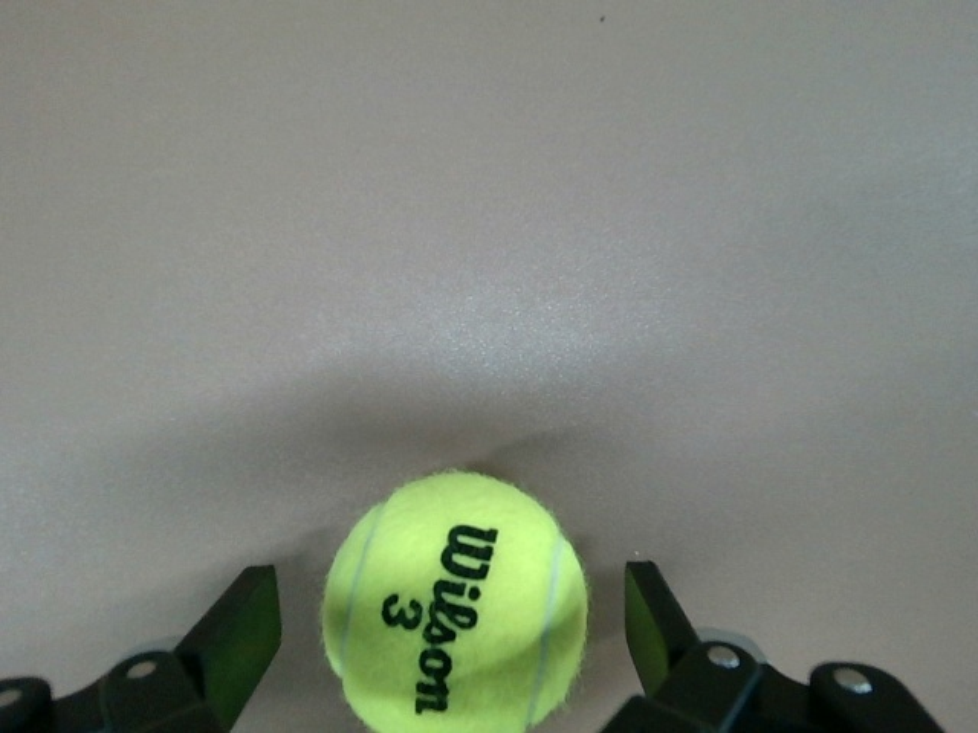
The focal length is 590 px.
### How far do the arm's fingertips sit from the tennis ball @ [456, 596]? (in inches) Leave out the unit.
1.3

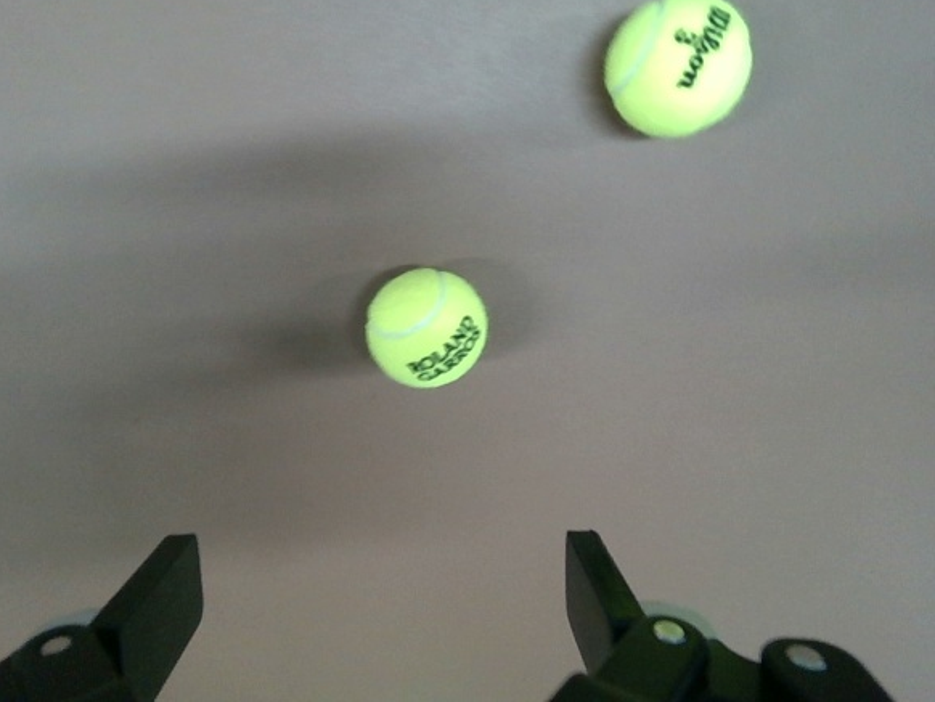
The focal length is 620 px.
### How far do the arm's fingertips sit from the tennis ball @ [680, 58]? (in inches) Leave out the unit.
10.2

